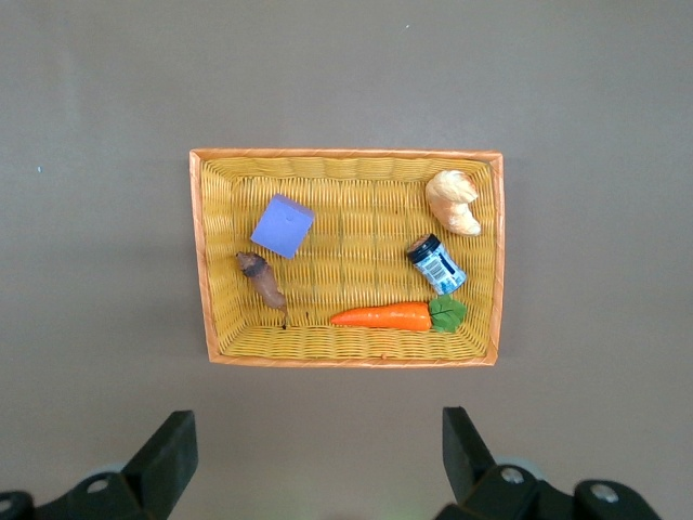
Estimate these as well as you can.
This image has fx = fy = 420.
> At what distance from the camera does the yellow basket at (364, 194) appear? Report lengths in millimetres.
586 millimetres.
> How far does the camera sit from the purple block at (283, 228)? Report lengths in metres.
Depth: 0.535 metres.
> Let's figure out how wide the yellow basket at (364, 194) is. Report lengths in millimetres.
Somewhere near 394 millimetres.
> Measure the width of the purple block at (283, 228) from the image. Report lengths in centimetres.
Roughly 5.9 centimetres.
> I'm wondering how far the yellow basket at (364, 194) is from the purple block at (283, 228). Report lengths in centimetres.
Best guess: 12.8 centimetres.
